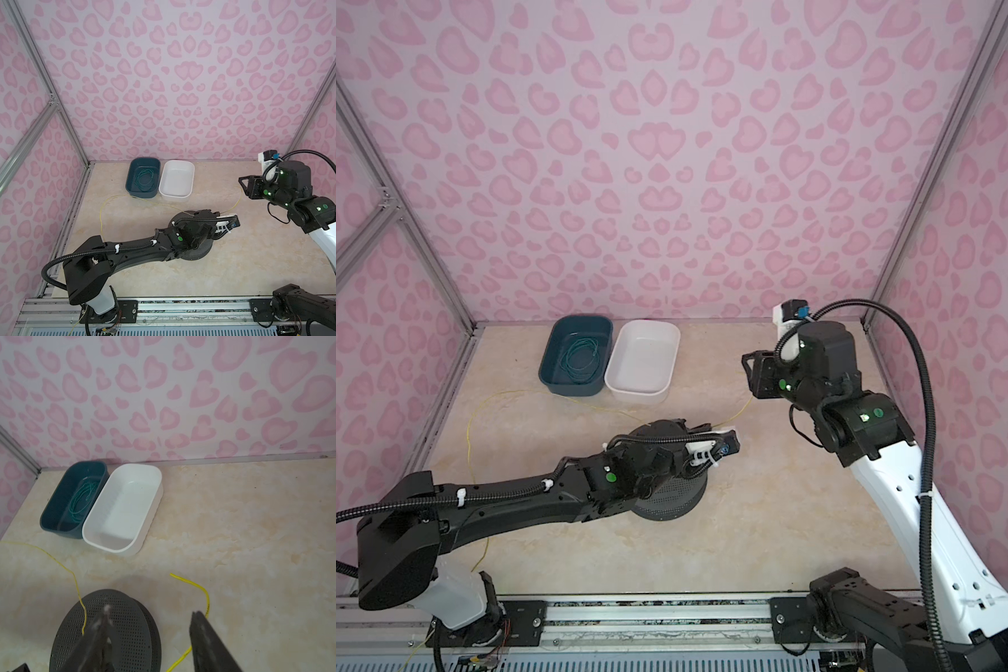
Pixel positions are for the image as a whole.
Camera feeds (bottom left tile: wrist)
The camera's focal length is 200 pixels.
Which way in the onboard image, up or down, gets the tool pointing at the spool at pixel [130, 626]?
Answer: down
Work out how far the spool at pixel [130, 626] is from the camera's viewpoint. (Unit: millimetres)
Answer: 349
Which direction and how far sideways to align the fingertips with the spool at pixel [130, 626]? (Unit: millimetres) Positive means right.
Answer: -28
